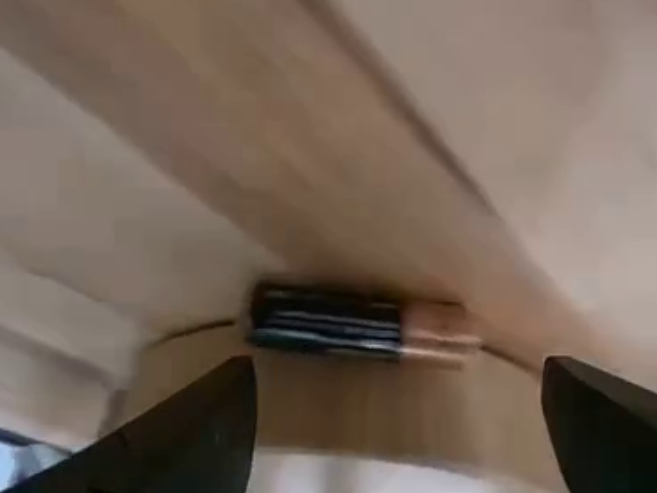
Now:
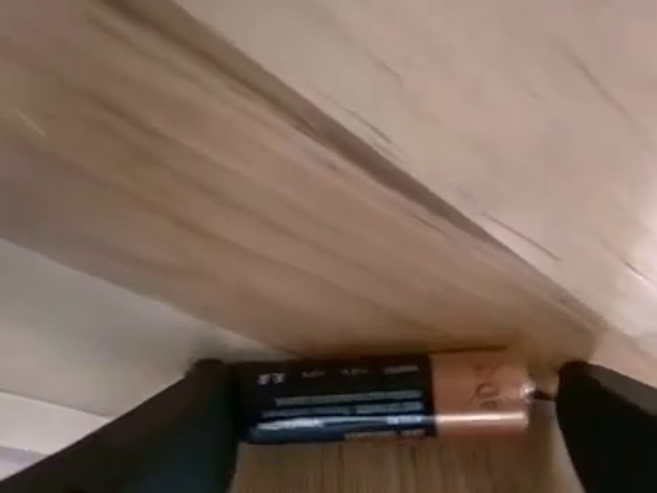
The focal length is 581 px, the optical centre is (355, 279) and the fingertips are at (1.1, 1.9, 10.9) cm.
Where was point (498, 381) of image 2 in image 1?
[453, 327]
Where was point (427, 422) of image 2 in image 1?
[394, 351]
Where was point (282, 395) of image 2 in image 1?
[287, 308]
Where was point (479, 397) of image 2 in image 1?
[436, 337]
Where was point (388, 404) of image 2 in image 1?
[367, 329]
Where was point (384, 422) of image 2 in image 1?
[361, 344]
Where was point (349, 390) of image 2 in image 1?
[339, 313]
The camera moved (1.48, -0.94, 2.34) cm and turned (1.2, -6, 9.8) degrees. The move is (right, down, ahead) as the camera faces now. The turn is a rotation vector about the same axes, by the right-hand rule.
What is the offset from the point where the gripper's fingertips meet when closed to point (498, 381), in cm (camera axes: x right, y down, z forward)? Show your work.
In image 1: (453, 327)
Lens distortion: small
Without the rotation = (453, 327) rotated by (-1.2, 6, -9.8) degrees = (525, 317)
Shift in y = 317 - 381 = -64 px
Pixels from centre = 317 - 279 = 38 px
Depth = (focal length * move down - pixels from centre * move ahead) / shift = (581 * (-0.94) - 38 * 2.34) / (-64) = (-546.14 - 88.92) / (-64) = -635.06 / (-64) = 9.9 cm
Right of the camera = (x - centre x) * depth / focal length = (498 - 355) * 9.9 / 581 = 2.4 cm
Down from the camera = (y - centre y) * depth / focal length = (381 - 279) * 9.9 / 581 = 1.7 cm
Offset = (right, down, depth) - fingertips = (2.4, 1.7, 9.9) - (1.1, 1.9, 10.9) = (1.3, -0.2, -1.0) cm
Between the fingers? yes
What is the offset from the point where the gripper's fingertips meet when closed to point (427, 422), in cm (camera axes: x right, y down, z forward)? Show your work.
In image 1: (394, 351)
Lens distortion: small
Without the rotation = (394, 351) rotated by (-1.2, 6, -9.8) degrees = (469, 351)
Shift in y = 351 - 422 = -71 px
Pixels from centre = 351 - 279 = 72 px
Depth = (focal length * move down - pixels from centre * move ahead) / shift = (581 * (-0.94) - 72 * 2.34) / (-71) = (-546.14 - 168.48) / (-71) = -714.62 / (-71) = 10.1 cm
Right of the camera = (x - centre x) * depth / focal length = (427 - 355) * 10.1 / 581 = 1.3 cm
Down from the camera = (y - centre y) * depth / focal length = (422 - 279) * 10.1 / 581 = 2.5 cm
Offset = (right, down, depth) - fingertips = (1.3, 2.5, 10.1) - (1.1, 1.9, 10.9) = (0.2, 0.6, -0.8) cm
Between the fingers? yes
